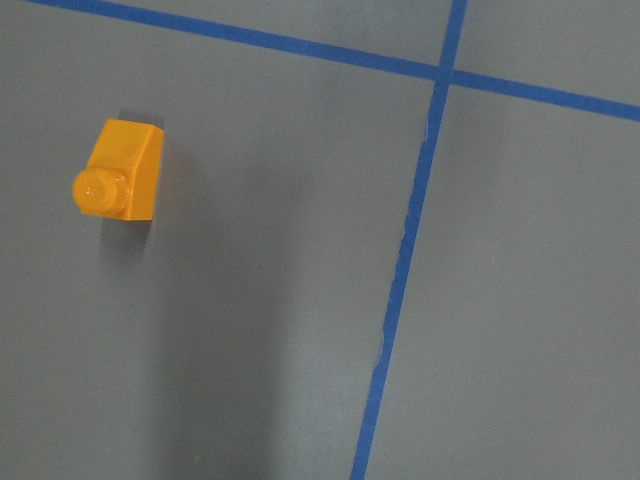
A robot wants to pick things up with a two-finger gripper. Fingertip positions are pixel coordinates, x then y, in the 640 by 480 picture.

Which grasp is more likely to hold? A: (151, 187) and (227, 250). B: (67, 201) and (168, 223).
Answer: B

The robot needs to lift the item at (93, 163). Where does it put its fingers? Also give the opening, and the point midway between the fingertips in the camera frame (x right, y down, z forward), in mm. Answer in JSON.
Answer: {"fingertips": [[81, 162], [163, 174]], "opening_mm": 53, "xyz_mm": [-128, -45, 298]}

